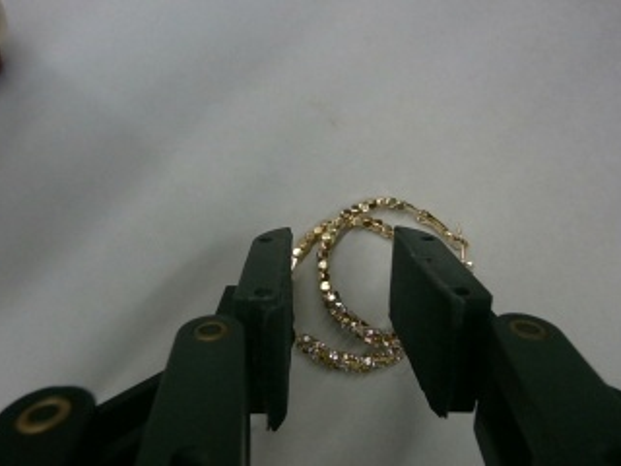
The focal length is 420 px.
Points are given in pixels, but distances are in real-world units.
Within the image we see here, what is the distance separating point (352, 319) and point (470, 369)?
0.153 ft

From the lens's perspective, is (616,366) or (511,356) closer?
(511,356)

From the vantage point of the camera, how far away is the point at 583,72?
14.5 cm

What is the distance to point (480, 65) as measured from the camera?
0.145 metres

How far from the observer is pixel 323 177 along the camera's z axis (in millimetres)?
130

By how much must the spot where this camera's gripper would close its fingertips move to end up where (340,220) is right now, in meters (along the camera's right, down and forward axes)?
(0.000, -0.011, 0.011)

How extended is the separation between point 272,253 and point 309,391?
4.4cm

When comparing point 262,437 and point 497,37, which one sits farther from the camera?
point 497,37

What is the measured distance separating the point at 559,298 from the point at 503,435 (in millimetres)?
73

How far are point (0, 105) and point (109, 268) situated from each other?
6.9 cm

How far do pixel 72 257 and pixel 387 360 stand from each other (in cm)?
9.3

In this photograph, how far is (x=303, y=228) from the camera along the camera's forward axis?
125 millimetres

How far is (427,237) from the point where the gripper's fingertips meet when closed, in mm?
27

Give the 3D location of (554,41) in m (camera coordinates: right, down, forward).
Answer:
(0.086, -0.068, 0.149)

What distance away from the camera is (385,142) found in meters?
0.135

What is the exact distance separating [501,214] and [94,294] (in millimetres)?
121

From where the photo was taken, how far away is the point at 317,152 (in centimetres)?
13.3

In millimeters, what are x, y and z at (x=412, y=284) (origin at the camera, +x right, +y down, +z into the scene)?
(21, 10, 85)

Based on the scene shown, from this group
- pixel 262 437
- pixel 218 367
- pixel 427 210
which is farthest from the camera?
pixel 427 210

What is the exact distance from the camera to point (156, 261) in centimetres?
12.1

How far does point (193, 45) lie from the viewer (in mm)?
145

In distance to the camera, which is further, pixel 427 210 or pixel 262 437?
pixel 427 210

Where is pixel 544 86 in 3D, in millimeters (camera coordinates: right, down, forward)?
(79, -50, 143)

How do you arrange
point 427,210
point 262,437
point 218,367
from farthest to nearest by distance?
1. point 427,210
2. point 262,437
3. point 218,367

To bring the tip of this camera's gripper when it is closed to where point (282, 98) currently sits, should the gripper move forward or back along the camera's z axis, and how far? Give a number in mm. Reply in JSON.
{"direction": "forward", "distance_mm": 25}

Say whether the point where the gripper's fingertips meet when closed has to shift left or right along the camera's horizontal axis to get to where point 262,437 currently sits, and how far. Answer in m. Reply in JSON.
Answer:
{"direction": "left", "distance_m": 0.021}

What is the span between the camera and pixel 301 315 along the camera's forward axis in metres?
0.116
